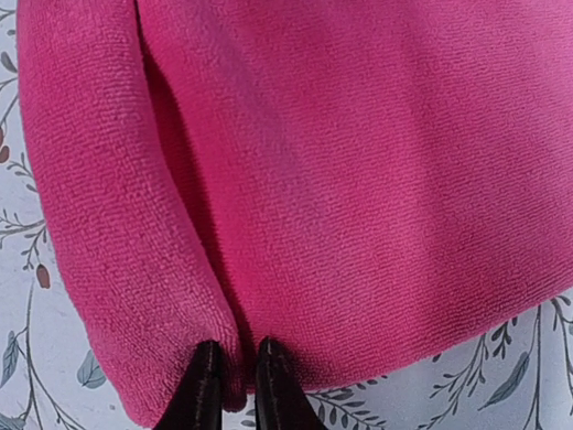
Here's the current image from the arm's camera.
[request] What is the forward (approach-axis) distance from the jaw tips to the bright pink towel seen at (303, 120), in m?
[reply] roughly 0.027 m
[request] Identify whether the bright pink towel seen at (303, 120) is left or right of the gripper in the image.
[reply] right
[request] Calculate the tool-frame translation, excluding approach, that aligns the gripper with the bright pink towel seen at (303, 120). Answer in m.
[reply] 0.017 m right; 0.057 m up
